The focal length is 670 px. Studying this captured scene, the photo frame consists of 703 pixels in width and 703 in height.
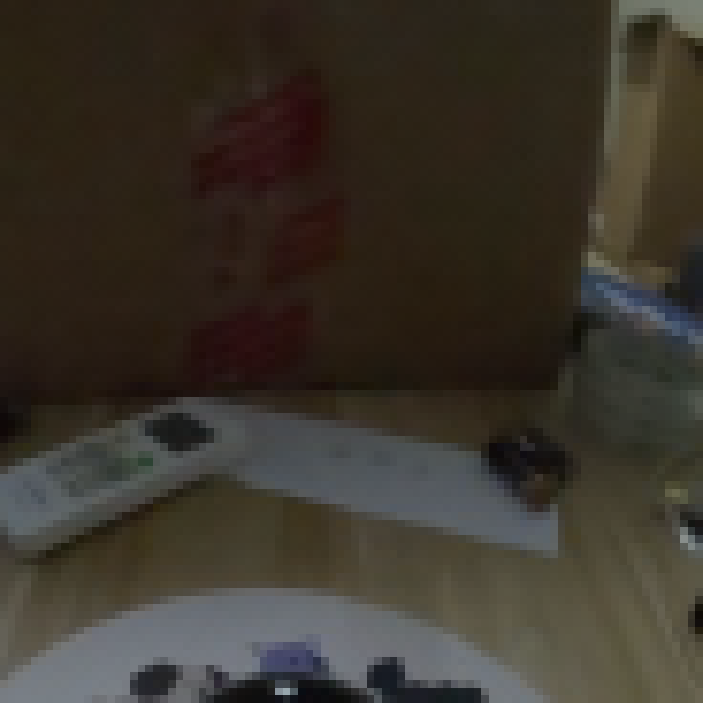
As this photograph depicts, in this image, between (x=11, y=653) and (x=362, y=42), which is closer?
(x=11, y=653)

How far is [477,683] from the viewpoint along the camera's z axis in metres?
0.221

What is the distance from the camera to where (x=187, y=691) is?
0.677 ft

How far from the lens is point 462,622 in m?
0.255

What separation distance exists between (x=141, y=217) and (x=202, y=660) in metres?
0.241

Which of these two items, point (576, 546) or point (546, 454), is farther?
point (546, 454)

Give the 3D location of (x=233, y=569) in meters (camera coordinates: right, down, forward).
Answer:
(-0.050, 0.092, 0.273)

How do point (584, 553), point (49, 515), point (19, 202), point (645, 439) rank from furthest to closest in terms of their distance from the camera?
1. point (645, 439)
2. point (19, 202)
3. point (584, 553)
4. point (49, 515)

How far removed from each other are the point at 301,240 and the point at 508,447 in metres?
0.163

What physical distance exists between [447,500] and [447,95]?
225mm

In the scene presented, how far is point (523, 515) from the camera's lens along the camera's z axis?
1.071ft

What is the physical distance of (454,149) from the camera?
376 millimetres

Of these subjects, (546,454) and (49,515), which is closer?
(49,515)

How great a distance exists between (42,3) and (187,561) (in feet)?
0.979

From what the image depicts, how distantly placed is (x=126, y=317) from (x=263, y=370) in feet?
0.300

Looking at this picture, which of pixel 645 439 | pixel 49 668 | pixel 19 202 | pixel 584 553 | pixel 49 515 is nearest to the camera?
pixel 49 668

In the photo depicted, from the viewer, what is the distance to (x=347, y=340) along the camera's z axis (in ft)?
1.369

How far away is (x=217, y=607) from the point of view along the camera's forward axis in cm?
24.6

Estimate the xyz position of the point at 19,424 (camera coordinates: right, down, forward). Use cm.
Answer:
(-19.6, 3.6, 36.2)

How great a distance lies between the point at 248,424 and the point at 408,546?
133 millimetres

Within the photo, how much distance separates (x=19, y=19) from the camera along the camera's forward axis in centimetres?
29.2

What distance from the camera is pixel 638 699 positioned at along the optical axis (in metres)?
0.221

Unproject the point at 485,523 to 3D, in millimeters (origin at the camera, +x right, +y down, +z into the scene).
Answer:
(67, 82, 317)
